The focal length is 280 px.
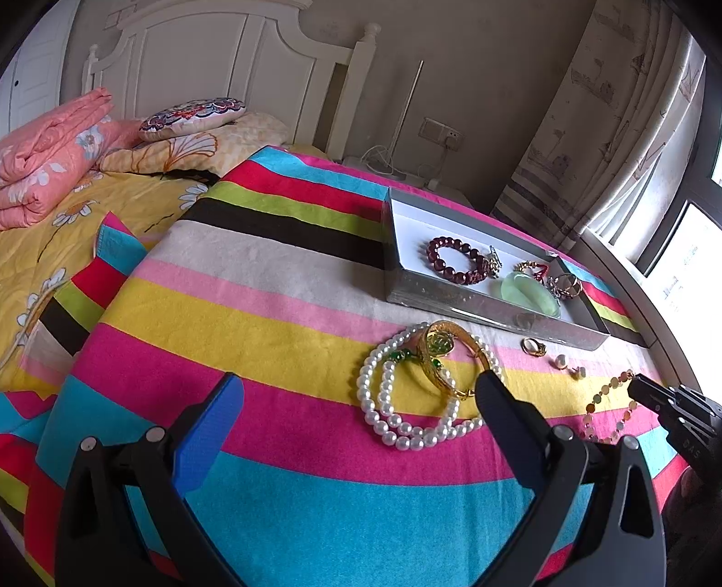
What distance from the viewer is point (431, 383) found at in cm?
17.0

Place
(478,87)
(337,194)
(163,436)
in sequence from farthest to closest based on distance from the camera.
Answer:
(478,87) > (337,194) > (163,436)

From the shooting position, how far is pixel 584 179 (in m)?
0.628

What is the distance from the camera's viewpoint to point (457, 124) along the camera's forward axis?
921mm

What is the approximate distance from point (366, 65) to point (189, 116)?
0.619 m

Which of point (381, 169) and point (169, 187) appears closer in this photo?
point (169, 187)

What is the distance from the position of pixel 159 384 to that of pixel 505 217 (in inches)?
39.20

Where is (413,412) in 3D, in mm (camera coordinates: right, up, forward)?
(30, -69, 151)

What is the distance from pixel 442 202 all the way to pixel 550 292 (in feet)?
0.761

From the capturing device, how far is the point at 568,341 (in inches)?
9.52

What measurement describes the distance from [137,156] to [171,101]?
1.653 feet

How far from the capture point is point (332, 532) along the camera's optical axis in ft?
0.301

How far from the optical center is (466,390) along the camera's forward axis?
0.542 ft

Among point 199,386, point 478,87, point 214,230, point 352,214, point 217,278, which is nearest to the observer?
point 199,386

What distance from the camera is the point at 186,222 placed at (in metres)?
0.218

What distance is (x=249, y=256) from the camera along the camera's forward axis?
0.210 metres

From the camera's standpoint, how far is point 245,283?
0.188 m

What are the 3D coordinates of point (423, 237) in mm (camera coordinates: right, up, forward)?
(71, 63, 307)

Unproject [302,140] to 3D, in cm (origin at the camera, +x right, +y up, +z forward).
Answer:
(-22.6, 60.0, 96.7)

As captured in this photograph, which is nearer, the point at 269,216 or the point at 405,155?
the point at 269,216

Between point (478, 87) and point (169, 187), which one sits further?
point (478, 87)

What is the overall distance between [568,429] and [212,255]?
0.239m

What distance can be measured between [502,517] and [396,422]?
9.3 cm
